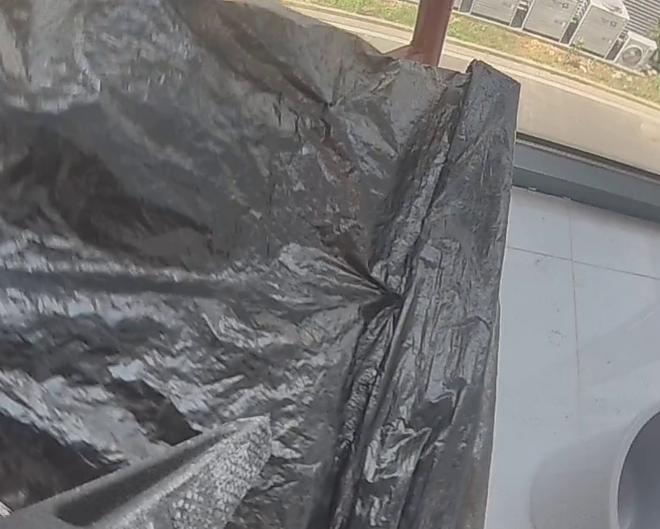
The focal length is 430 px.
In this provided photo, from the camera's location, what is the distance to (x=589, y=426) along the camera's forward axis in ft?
1.806

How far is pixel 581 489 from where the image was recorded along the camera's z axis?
14.39 inches

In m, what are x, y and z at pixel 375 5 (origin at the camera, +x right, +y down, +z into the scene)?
(0.052, -0.390, 0.585)

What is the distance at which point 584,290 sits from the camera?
2.117 ft

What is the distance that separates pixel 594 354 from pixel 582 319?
0.063m

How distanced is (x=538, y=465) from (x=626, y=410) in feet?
0.593

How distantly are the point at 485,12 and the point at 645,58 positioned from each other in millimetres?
272

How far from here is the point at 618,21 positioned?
0.468 metres

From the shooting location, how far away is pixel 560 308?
0.633m

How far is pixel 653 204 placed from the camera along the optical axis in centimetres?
65.8

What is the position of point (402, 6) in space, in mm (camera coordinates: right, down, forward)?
(91, -386, 572)

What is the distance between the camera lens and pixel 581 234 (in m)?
0.694

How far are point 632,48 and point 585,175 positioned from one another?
0.851 ft

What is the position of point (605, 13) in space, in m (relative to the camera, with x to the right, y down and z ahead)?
(0.379, -0.366, 0.466)

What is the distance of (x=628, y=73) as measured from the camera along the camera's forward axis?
53.0 centimetres

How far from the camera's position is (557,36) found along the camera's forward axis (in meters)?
0.526

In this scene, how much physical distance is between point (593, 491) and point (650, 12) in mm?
637

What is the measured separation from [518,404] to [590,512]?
0.241 m

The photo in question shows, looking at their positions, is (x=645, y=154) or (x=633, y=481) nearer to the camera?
(x=633, y=481)
